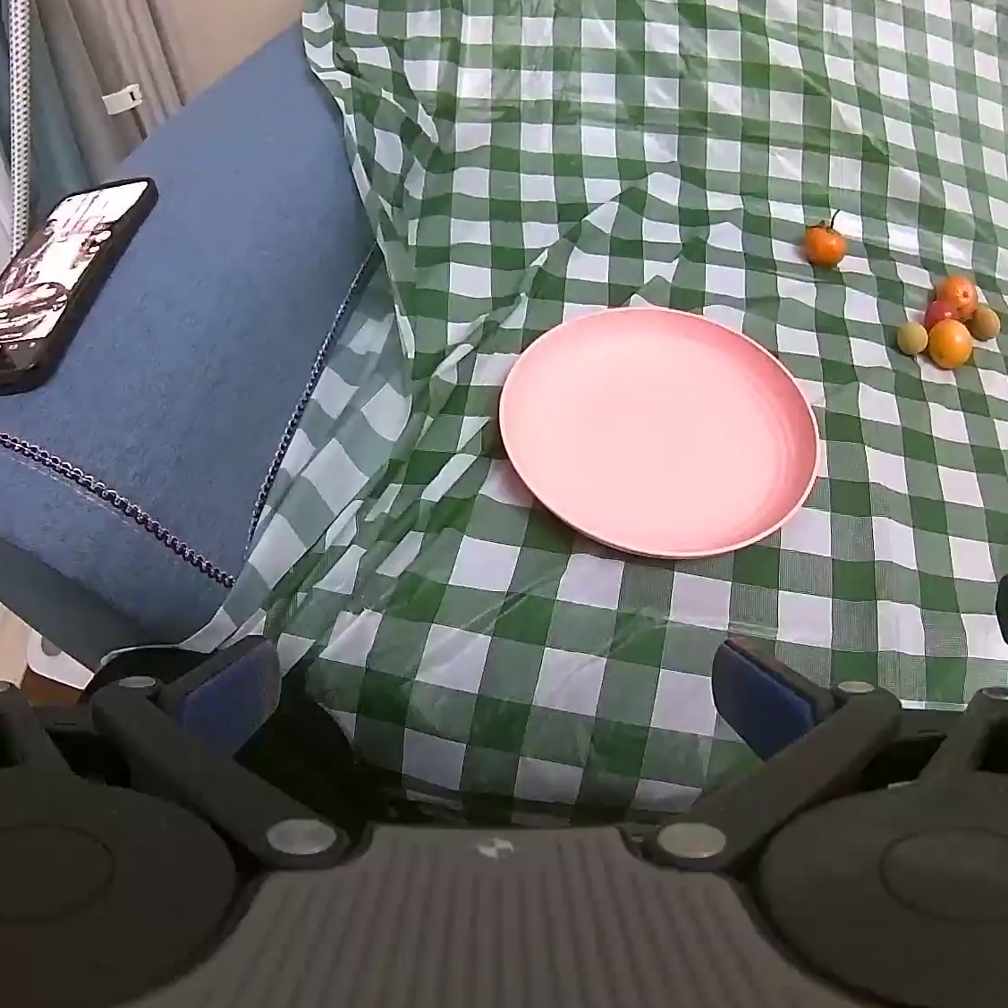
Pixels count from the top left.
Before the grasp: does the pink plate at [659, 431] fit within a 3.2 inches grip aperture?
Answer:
no
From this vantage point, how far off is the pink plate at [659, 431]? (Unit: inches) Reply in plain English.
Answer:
Somewhere near 16.2 inches.
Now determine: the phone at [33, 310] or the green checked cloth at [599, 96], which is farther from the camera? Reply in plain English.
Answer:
The green checked cloth, it's more distant.
